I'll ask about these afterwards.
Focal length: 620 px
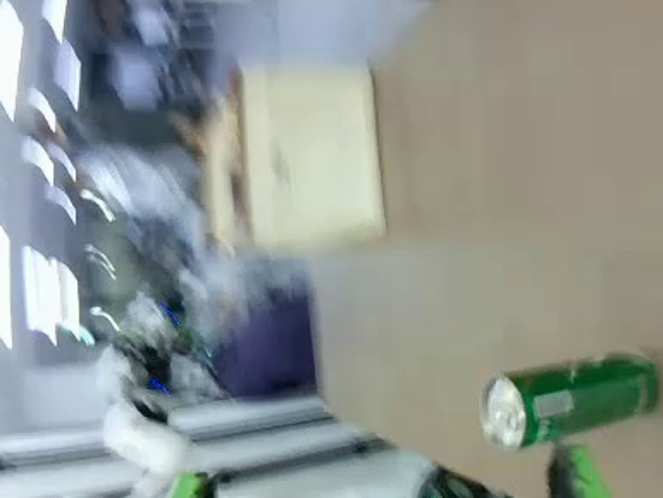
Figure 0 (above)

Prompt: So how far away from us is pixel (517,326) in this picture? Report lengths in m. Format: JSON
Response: {"value_m": 0.597}

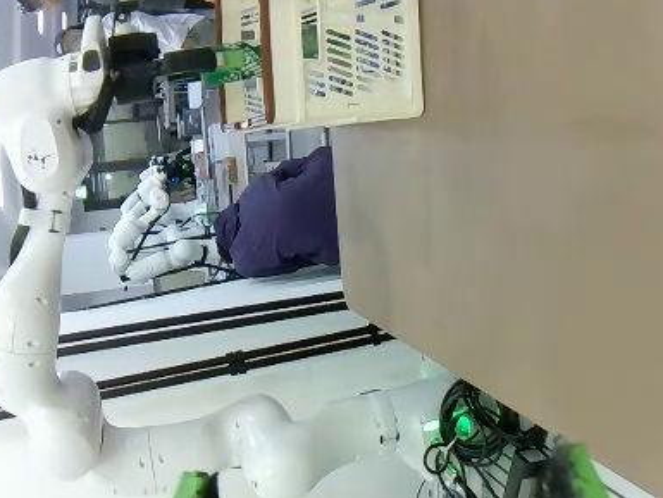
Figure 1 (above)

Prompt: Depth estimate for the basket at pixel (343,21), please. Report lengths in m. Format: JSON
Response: {"value_m": 0.729}

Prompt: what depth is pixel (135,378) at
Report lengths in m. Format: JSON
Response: {"value_m": 1.589}

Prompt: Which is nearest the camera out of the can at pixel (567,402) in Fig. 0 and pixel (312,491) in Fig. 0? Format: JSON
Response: {"value": "can at pixel (567,402) in Fig. 0"}

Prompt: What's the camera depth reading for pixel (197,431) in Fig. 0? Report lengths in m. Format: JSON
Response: {"value_m": 1.674}

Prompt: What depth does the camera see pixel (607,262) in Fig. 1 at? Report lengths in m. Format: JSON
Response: {"value_m": 0.492}

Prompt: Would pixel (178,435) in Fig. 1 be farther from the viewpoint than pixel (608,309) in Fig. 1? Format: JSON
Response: {"value": true}

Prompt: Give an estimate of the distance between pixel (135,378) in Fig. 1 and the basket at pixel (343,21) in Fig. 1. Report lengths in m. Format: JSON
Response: {"value_m": 1.189}

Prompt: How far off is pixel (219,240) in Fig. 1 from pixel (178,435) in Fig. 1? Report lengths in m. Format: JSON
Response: {"value_m": 1.566}

